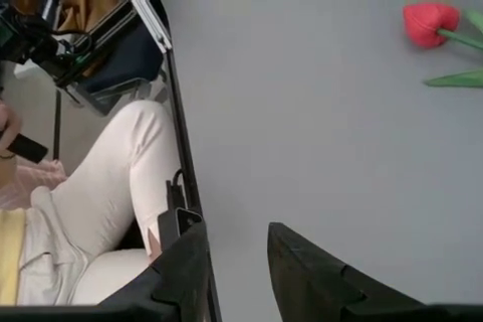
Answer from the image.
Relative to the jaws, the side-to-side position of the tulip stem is 19.4 centimeters right.
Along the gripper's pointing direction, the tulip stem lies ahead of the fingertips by 19.4 centimeters.
